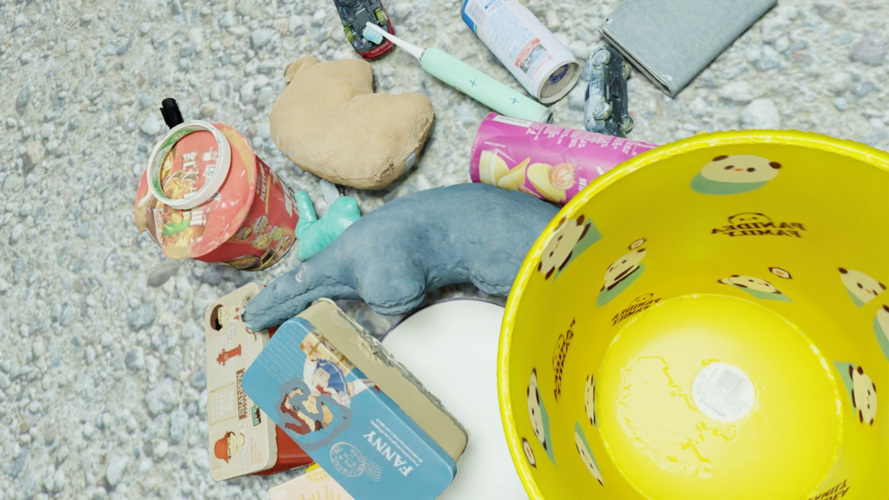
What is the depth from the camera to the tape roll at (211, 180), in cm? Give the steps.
Opposite edges: (189, 121), (189, 209)
Real span parallel to the image plane ~ 8.3 cm
Span in the image = 209 - 121 = 88 px
Focal length ~ 640 px
Distance from the camera = focal length * real span / span in the image = 640 * 8.3 / 88 = 60.4 cm
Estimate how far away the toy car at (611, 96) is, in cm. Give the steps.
Opposite edges: (605, 45), (609, 135)
Real span parallel to the image plane ~ 8.3 cm
Span in the image = sqrt((609 - 605)**2 + (135 - 45)**2) = 90 px
Distance from the camera = focal length * real span / span in the image = 640 * 8.3 / 90 = 59.0 cm
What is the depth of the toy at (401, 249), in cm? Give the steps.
Opposite edges: (242, 317), (557, 209)
Real span parallel to the image plane ~ 28.9 cm
Span in the image = sqrt((557 - 242)**2 + (317 - 209)**2) = 333 px
Distance from the camera = focal length * real span / span in the image = 640 * 28.9 / 333 = 55.5 cm
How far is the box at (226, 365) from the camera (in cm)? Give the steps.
Opposite edges: (221, 296), (270, 475)
Real span parallel to the image plane ~ 17.5 cm
Span in the image = sqrt((270 - 221)**2 + (475 - 296)**2) = 186 px
Distance from the camera = focal length * real span / span in the image = 640 * 17.5 / 186 = 60.2 cm
